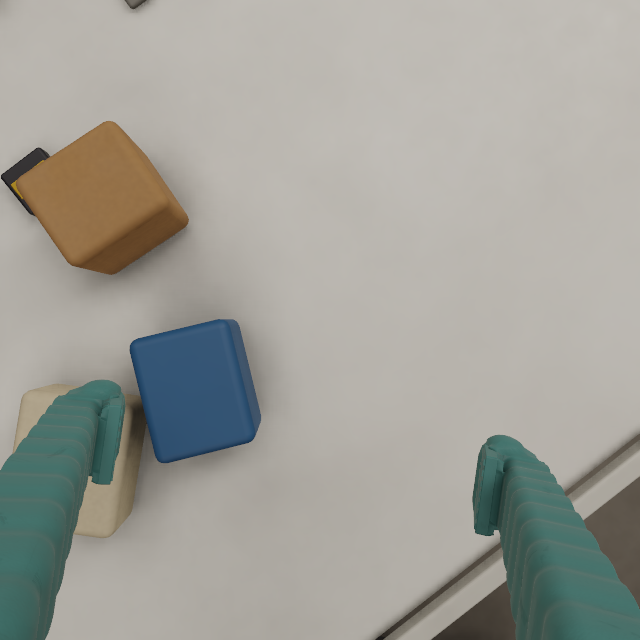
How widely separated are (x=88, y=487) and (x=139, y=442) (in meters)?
0.055

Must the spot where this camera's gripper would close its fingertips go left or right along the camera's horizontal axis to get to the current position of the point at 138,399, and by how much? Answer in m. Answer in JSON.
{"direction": "left", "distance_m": 0.147}

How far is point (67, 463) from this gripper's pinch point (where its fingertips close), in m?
0.148

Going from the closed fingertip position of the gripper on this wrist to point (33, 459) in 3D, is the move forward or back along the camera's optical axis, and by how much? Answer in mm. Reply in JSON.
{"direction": "back", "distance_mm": 131}

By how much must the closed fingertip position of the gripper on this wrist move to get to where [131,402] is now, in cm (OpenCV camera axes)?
(-14.7, -0.3, 15.1)

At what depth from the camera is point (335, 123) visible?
0.493 m

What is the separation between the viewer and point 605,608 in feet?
0.396

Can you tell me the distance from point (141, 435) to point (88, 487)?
61 millimetres

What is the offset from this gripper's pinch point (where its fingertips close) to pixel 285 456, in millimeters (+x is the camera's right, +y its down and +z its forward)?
(-21, 54, 197)

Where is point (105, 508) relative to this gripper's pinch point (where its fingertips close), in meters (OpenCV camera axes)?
(-0.160, 0.079, 0.131)

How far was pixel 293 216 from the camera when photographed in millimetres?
491

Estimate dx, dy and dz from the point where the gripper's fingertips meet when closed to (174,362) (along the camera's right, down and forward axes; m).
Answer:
(-0.101, -0.039, 0.114)

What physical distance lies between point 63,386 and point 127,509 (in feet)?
0.395

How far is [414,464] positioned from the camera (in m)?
0.496

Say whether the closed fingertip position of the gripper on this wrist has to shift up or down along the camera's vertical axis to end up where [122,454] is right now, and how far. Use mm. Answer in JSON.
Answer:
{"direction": "down", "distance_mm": 36}

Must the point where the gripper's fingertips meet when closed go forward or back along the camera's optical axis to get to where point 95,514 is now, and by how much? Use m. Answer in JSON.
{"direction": "forward", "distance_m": 0.131}

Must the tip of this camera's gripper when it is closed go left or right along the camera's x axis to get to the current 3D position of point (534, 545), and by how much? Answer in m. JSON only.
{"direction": "right", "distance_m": 0.074}

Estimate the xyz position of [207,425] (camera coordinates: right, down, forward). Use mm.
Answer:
(-86, 81, 409)

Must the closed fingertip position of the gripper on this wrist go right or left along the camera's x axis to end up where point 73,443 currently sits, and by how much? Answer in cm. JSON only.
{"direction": "left", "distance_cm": 7.6}

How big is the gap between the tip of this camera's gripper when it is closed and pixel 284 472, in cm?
21.0
